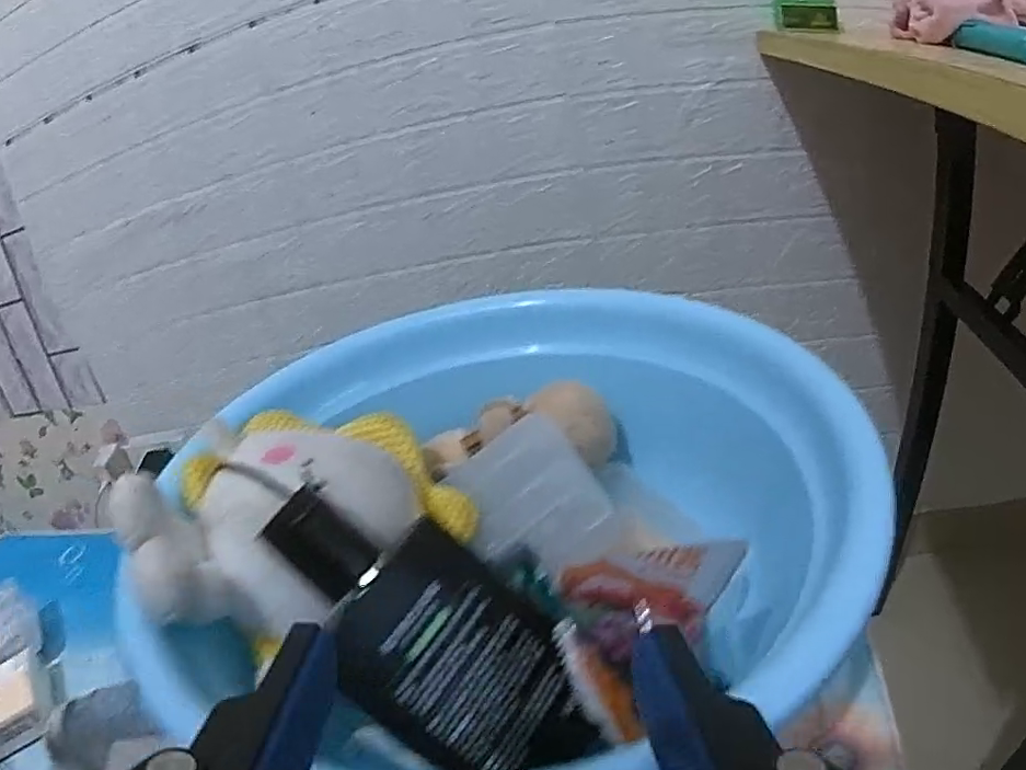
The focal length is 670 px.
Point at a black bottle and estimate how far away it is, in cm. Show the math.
Pixel: (452, 663)
Edge pixels: (368, 712), (488, 568)
Size in pixels = sqrt((488 - 368)^2 + (712 - 568)^2) = 187 px
Physical size: about 5.6 cm
Depth = focal length * physical size / size in pixels = 670 * 5.6 / 187 = 20.1 cm
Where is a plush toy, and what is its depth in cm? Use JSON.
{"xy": [575, 406], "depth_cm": 28.1}
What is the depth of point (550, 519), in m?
0.224
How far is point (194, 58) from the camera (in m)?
0.568
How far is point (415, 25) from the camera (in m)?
0.547
